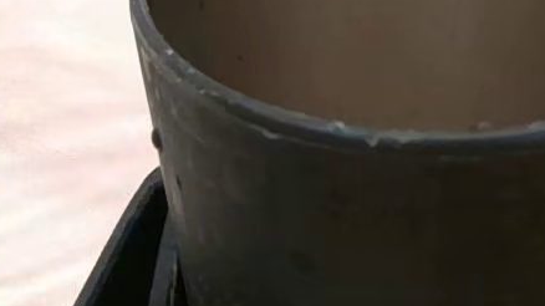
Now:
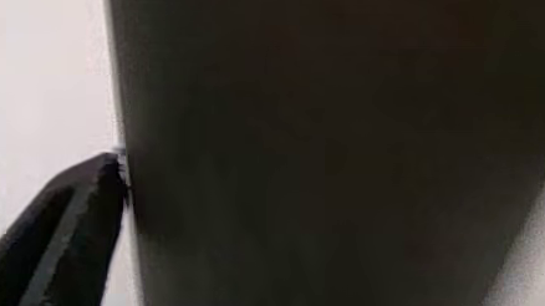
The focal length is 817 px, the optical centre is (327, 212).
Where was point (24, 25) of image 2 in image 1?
out of view
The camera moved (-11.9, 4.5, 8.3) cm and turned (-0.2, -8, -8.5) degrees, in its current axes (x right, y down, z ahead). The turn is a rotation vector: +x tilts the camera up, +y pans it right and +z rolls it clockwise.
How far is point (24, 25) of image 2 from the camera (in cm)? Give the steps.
In image 1: out of view, so can't triangulate
Depth by eye ≈ 29.9 cm
